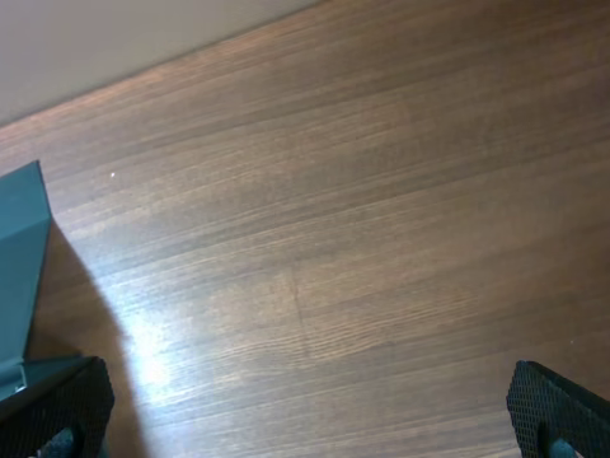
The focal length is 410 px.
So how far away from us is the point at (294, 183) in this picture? around 0.449m
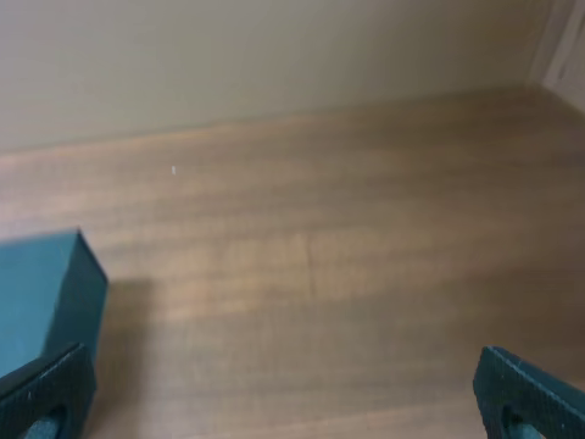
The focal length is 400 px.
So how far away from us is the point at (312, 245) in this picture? around 0.462m
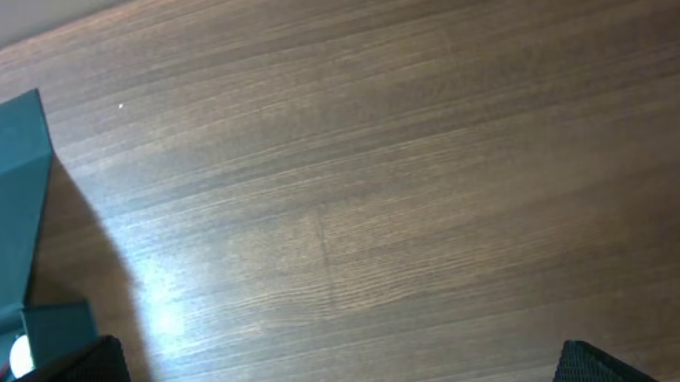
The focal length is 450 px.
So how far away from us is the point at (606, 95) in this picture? around 0.404m
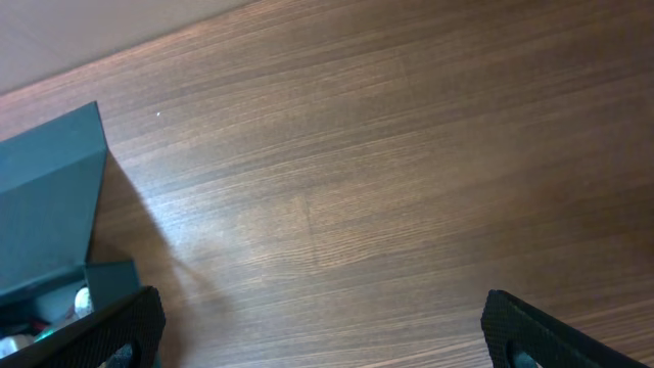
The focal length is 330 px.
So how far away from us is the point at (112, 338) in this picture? around 0.073m
